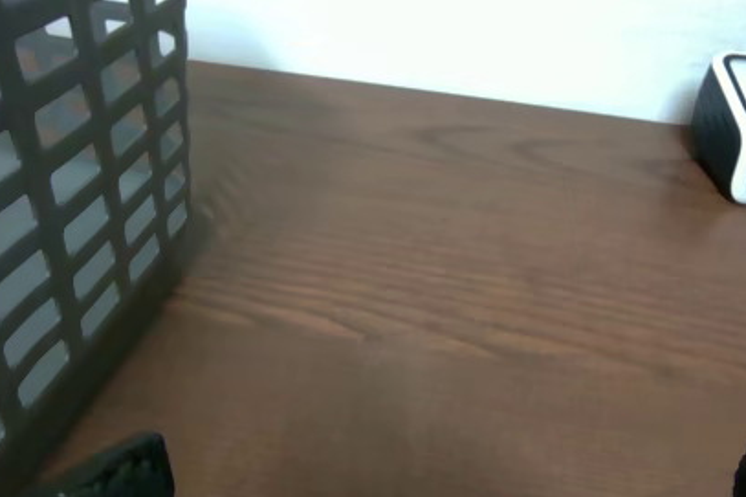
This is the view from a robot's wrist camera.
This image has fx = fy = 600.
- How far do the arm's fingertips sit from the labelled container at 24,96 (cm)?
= 17.4
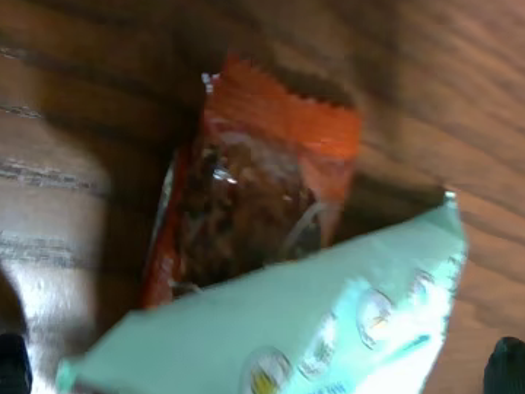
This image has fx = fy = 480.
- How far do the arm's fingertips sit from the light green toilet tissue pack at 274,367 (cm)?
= 1.7
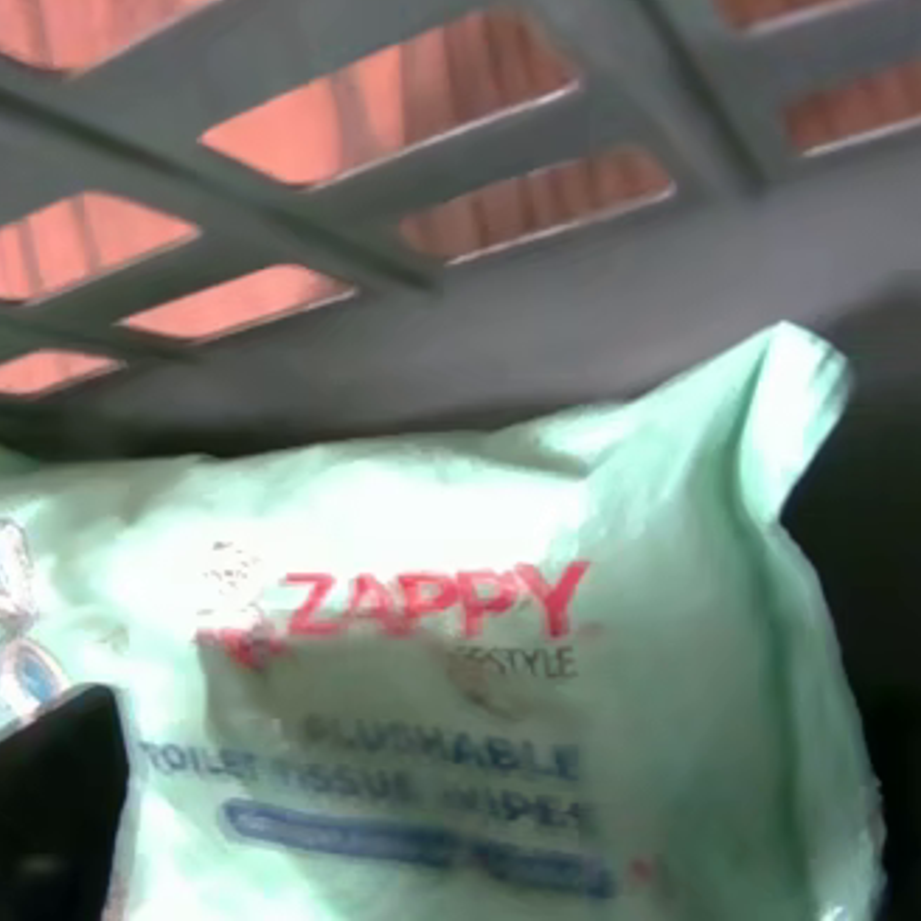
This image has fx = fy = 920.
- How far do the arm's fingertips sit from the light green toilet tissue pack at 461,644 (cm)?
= 1.6
